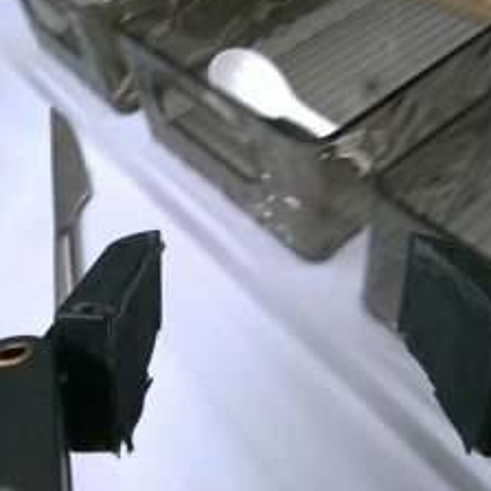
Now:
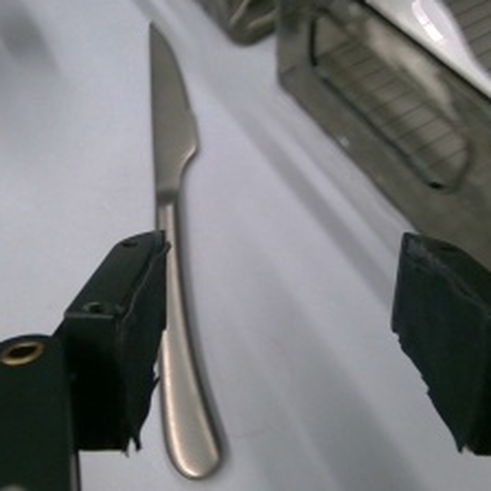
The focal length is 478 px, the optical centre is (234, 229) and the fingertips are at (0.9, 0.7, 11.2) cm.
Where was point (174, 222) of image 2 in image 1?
[69, 249]
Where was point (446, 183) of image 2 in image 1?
[254, 178]
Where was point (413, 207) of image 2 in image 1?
[250, 205]
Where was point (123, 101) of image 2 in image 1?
[31, 168]
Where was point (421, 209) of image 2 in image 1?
[252, 205]
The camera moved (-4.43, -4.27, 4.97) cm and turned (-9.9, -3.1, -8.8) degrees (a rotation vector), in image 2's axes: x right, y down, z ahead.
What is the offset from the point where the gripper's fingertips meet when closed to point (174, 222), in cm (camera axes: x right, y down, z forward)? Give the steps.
Match in image 1: (69, 249)
Lens distortion: small
With the camera's turn undone = (69, 249) rotated by (9.9, 3.1, 8.8) degrees = (101, 143)
Parallax in y = 143 - 222 = -79 px
Pixels from centre = 143 - 229 = -86 px
Depth = (focal length * move down - pixels from centre * move ahead) / parallax = (478 * (-4.27) - (-86) * 4.97) / (-79) = (-2041.06 - (-427.42)) / (-79) = -1613.64 / (-79) = 20.4 cm
Right of the camera = (x - centre x) * depth / focal length = (174 - 234) * 20.4 / 478 = -2.6 cm
Down from the camera = (y - centre y) * depth / focal length = (222 - 229) * 20.4 / 478 = -0.3 cm
From the fingertips = (right, down, depth) - fingertips = (-2.6, -0.3, 20.4) - (0.9, 0.7, 11.2) = (-3.5, -1.0, 9.2) cm
Between the fingers? no
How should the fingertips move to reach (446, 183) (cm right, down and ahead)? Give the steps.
Match in image 1: (254, 178)
Lens distortion: small
With the camera's turn undone = (254, 178) rotated by (9.9, 3.1, 8.8) degrees = (295, 98)
Parallax in x = 295 - 446 = -151 px
Pixels from centre = 295 - 234 = 61 px
Depth = (focal length * move right - pixels from centre * move ahead) / parallax = (478 * (-4.43) - 61 * 4.97) / (-151) = (-2117.54 - 303.17) / (-151) = -2420.71 / (-151) = 16.0 cm
Right of the camera = (x - centre x) * depth / focal length = (446 - 234) * 16.0 / 478 = 7.1 cm
Down from the camera = (y - centre y) * depth / focal length = (183 - 229) * 16.0 / 478 = -1.5 cm
From the fingertips = (right, down, depth) - fingertips = (7.1, -1.5, 16.0) - (0.9, 0.7, 11.2) = (6.2, -2.2, 4.8) cm
Between the fingers? no
